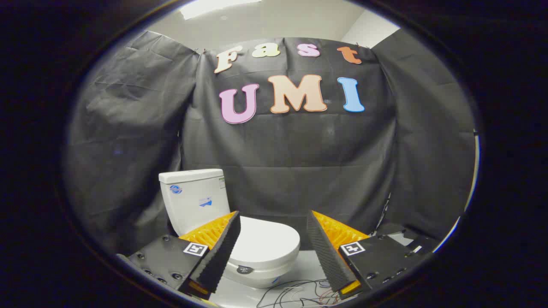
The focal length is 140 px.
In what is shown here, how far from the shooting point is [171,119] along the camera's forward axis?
0.707 metres

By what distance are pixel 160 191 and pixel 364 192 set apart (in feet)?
4.333

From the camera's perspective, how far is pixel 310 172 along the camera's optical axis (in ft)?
2.721

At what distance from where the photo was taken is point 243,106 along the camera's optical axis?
2.737 ft

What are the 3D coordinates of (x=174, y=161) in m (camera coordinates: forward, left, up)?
(0.793, 0.720, -0.017)

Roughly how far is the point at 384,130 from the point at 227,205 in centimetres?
116.4

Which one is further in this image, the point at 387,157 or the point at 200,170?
the point at 387,157

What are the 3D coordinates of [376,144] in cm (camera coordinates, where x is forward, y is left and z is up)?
(77.6, -68.0, 12.0)

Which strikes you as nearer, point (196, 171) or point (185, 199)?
point (185, 199)

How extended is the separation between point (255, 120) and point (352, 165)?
694mm

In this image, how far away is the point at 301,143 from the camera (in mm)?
817

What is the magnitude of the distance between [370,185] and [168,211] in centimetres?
120.3

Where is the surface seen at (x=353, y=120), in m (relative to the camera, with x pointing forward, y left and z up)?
(0.762, -0.482, 0.286)

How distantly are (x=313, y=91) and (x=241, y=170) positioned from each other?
73.3 cm

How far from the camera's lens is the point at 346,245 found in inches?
2.64

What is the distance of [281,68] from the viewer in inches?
29.84

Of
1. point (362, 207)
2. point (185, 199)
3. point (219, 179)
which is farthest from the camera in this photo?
point (362, 207)

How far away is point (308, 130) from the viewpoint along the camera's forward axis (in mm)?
801

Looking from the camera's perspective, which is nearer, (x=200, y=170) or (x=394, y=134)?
(x=200, y=170)

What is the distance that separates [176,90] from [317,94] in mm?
981

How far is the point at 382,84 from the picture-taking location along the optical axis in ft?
2.313

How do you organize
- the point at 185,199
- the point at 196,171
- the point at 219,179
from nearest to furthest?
the point at 185,199 → the point at 196,171 → the point at 219,179

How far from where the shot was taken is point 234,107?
2.770ft
